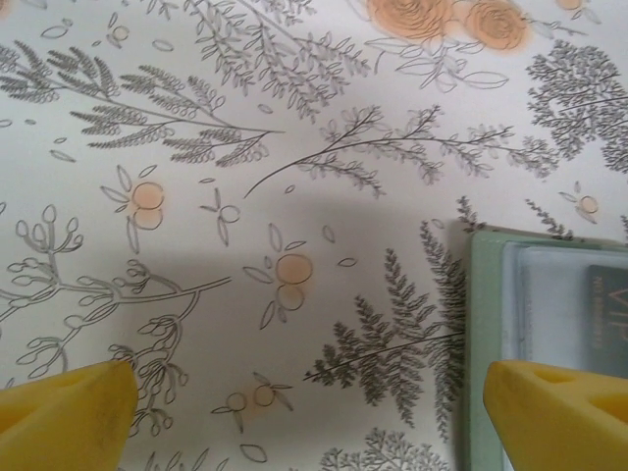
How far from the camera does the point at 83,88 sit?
14.1cm

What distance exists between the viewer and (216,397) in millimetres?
124

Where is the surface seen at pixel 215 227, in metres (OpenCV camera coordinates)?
(-0.036, -0.003, 0.136)

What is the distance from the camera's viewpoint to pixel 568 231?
0.506 ft

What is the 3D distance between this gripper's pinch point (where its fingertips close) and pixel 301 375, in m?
0.039

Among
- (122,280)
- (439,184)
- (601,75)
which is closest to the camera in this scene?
(122,280)

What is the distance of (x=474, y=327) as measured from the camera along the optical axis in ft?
0.438

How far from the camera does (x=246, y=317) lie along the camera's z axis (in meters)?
0.131

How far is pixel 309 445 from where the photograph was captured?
0.125m

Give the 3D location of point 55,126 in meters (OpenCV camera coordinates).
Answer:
(-0.095, -0.040, 0.136)

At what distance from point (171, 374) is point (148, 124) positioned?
9.0 cm

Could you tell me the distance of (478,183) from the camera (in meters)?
0.153

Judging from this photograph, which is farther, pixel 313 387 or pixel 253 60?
pixel 253 60

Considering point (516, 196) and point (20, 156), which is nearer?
point (20, 156)

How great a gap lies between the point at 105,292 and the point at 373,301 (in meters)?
0.092

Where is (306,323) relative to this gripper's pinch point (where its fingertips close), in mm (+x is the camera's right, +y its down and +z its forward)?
(-6, -4, 39)

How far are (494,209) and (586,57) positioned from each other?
0.303 ft

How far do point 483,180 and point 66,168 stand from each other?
0.157 metres

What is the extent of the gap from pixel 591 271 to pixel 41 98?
21.0 cm

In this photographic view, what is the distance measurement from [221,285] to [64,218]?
0.192 ft

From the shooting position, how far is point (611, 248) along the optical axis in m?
0.145

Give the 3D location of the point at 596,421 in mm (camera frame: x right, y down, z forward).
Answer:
(46, 30, 62)

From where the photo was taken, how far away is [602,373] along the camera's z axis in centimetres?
13.1

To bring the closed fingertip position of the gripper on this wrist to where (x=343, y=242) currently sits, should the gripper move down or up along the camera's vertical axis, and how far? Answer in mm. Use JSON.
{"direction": "up", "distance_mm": 32}

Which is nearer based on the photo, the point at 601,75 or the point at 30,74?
the point at 30,74

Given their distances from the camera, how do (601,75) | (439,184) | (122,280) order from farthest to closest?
(601,75), (439,184), (122,280)

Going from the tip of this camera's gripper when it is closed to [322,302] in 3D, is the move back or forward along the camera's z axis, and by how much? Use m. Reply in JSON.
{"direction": "forward", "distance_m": 0.042}
